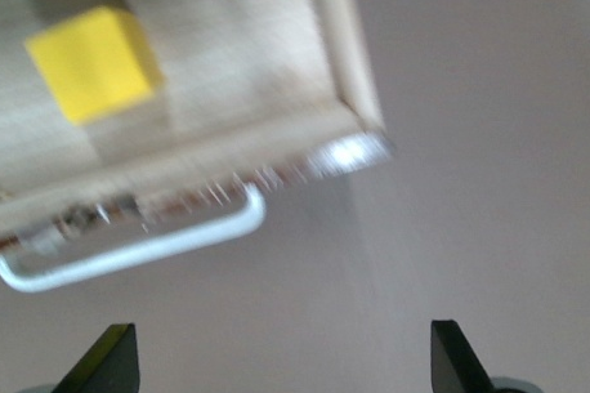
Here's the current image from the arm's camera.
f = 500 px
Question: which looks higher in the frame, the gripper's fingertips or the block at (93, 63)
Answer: the block at (93, 63)

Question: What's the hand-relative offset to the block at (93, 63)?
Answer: left 0.109 m / up 0.093 m / forward 0.116 m

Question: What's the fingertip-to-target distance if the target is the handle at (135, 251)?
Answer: 0.172 m

